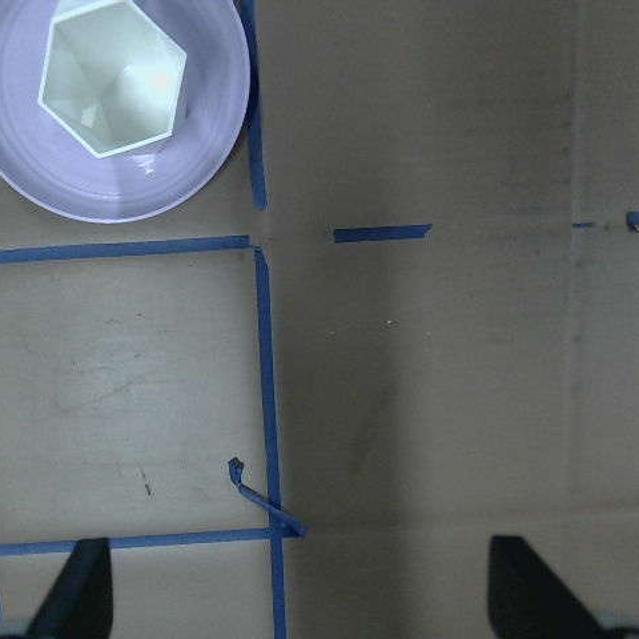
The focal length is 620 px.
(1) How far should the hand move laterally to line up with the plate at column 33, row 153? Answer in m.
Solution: left: 0.173 m
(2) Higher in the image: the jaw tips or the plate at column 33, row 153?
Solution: the plate at column 33, row 153
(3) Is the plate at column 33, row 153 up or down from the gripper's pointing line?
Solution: up
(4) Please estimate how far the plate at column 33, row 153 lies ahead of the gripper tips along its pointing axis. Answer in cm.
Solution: 30.3 cm
